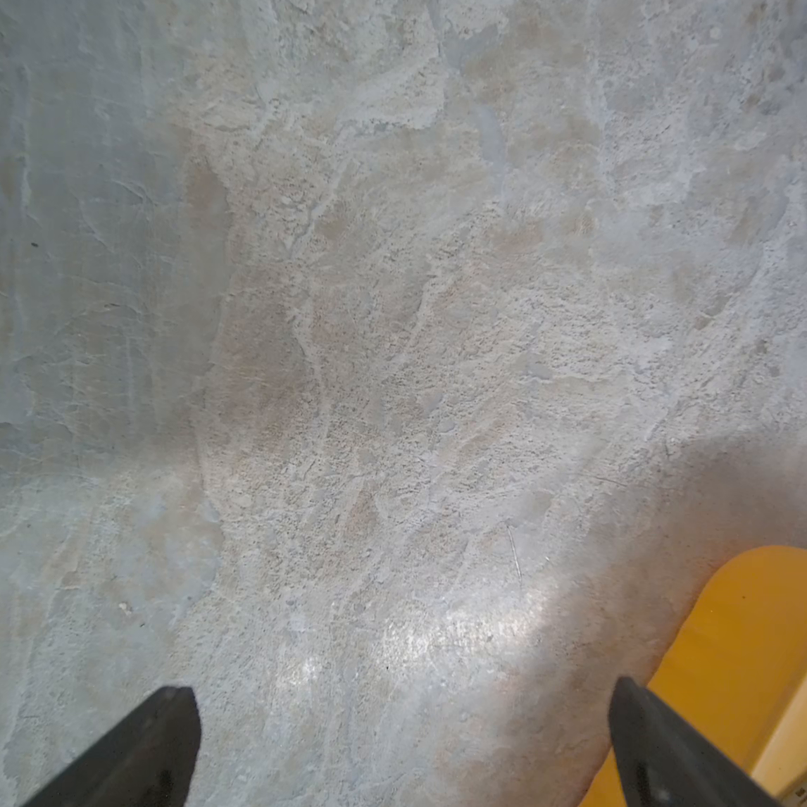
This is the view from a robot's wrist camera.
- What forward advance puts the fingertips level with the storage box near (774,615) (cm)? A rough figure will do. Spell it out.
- Seven centimetres.
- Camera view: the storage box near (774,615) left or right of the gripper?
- Right.
